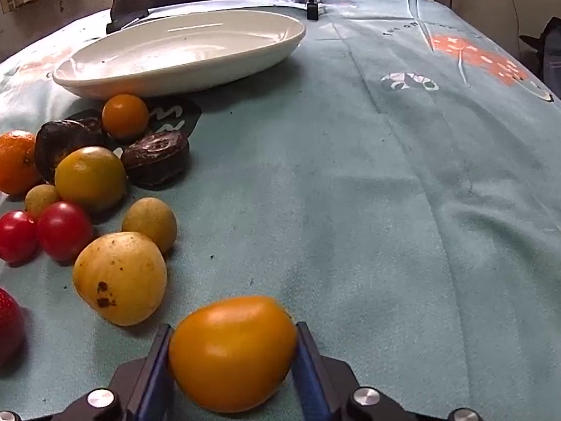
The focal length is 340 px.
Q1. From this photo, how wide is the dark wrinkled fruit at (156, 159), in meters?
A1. ~0.039 m

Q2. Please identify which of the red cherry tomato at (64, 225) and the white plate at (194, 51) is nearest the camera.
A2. the red cherry tomato

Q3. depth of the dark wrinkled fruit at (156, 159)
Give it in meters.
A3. ~0.183 m

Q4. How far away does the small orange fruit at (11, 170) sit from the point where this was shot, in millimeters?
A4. ~194 mm

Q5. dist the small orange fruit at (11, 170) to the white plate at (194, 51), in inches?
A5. ~9.5 in

